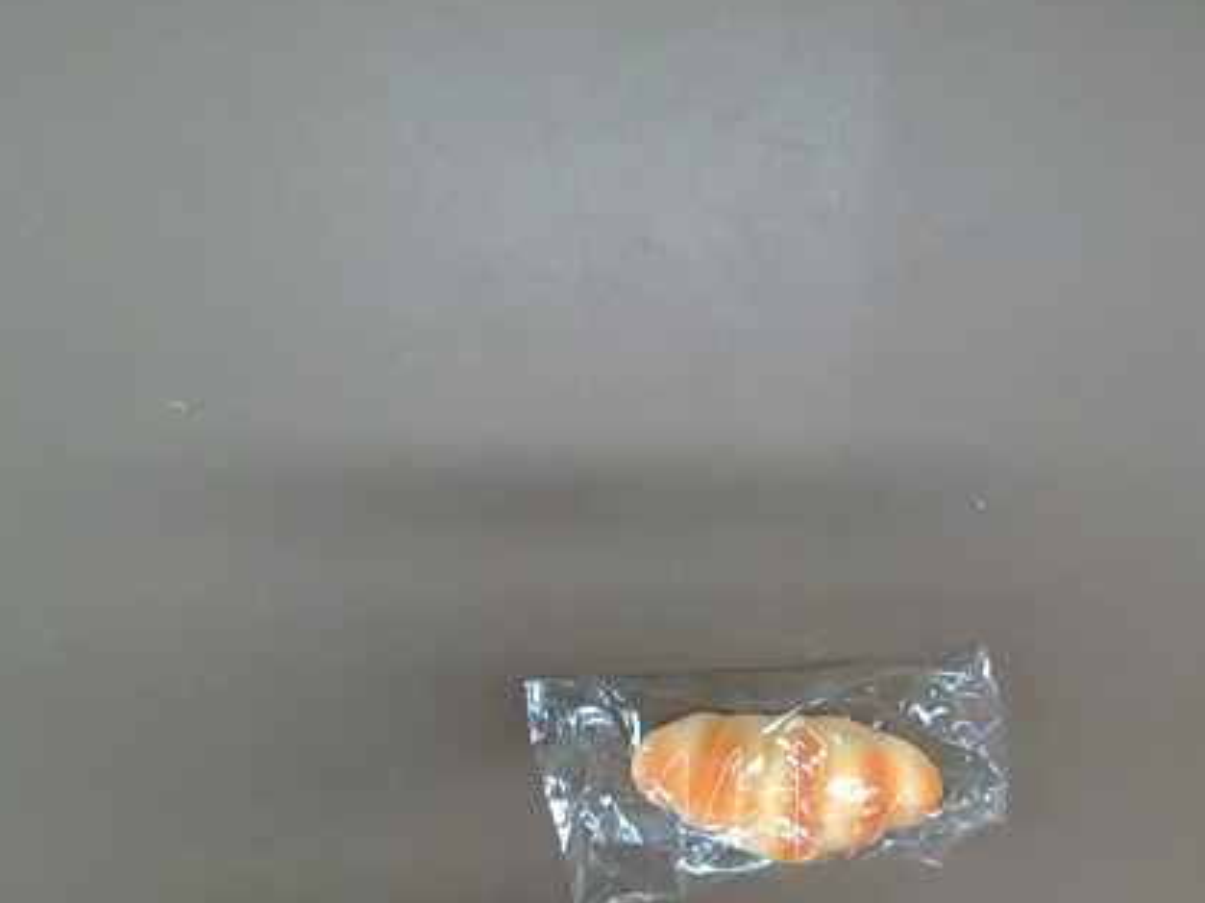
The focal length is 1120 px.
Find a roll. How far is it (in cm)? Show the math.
Position in the image: (785, 786)
Opposite edges: (638, 789), (944, 789)
Span in pixels = 944 − 638 = 306 px
True span ≈ 12.9 cm
Depth = focal length × true span ÷ span in pixels = 1120 × 12.9 ÷ 306 = 47.2 cm
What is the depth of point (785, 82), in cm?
43.6
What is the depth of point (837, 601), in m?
0.481
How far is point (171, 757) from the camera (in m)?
0.475
